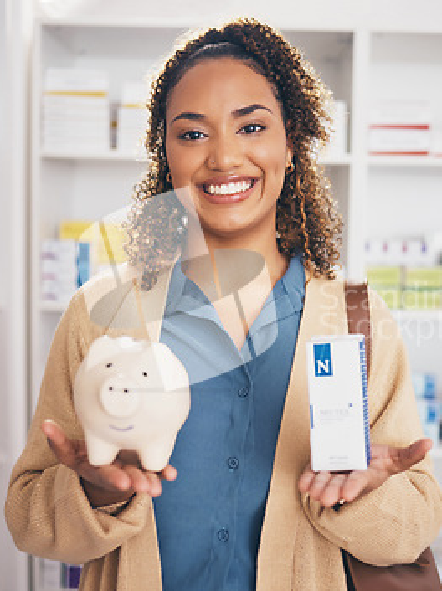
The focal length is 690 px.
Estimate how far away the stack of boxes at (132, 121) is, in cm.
253.7
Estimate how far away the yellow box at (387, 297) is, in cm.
256.4
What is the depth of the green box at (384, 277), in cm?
256.8
